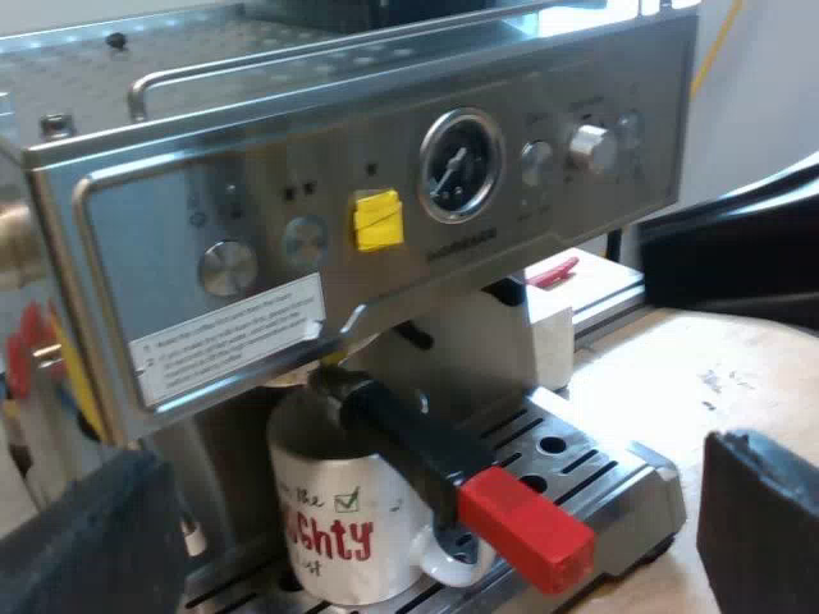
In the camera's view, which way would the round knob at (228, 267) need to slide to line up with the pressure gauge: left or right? right
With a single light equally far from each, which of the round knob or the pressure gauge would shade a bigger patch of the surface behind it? the pressure gauge
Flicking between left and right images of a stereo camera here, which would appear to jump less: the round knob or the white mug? the white mug
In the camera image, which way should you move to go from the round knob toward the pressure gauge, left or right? right
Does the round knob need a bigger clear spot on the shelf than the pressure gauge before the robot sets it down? no
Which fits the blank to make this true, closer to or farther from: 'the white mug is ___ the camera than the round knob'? farther from
